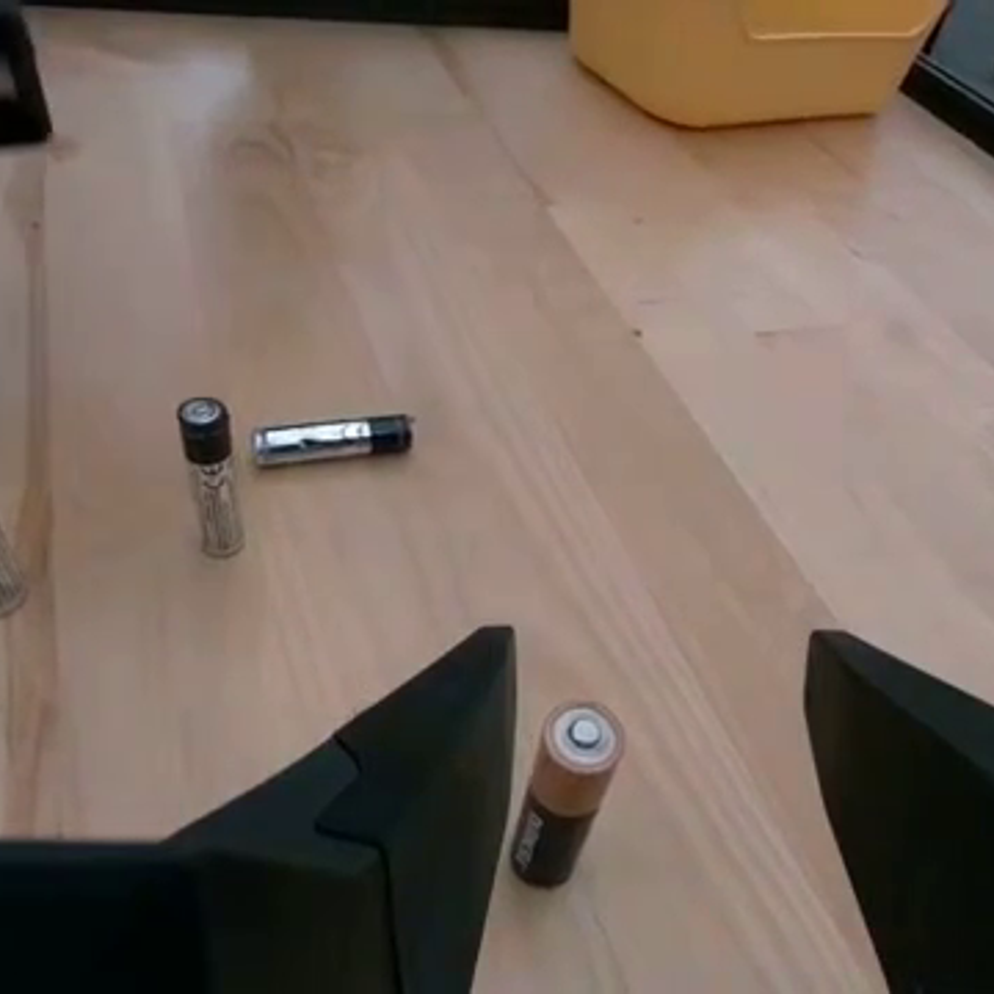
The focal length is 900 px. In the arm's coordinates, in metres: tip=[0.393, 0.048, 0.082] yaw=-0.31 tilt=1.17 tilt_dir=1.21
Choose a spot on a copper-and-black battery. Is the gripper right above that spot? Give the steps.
Copper-and-black battery: at (581, 735)
Where the gripper would land: (583, 942)
Error right in the image ≈ -0.006 m
Error up in the image ≈ 0.015 m
Image right, in the arm's axes = (cos(yaw), sin(yaw)) = (cos(-0.31), sin(-0.31)) = (0.952, -0.305)
Image up, in the arm's axes = (-sin(yaw), cos(yaw)) = (0.305, 0.952)
Move = error right × image right + error up × image up = -0.006 × (0.952, -0.305) + 0.015 × (0.305, 0.952) = (-0.001, 0.016) m
Goal = tip + move = (0.393, 0.048) + (-0.001, 0.016) = (0.392, 0.064) m
Length of the move = √((-0.001)² + 0.016²) = 0.016 m
Lined up (within 0.02 m)? 0.016 < 0.02, so yes
